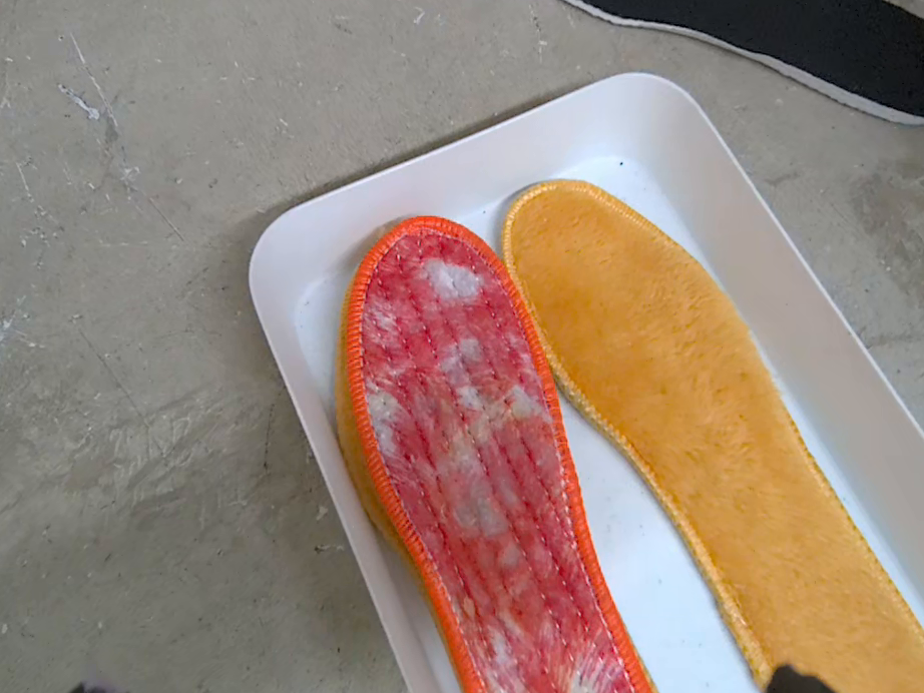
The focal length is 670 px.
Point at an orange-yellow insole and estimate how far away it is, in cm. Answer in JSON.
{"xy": [701, 428], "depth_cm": 25.2}
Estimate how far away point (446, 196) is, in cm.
27.4
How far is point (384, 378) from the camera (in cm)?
24.0
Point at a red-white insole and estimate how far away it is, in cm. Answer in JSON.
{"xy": [482, 479], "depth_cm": 23.2}
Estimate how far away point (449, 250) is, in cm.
25.4
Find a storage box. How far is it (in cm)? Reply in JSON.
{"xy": [649, 109], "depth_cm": 28.0}
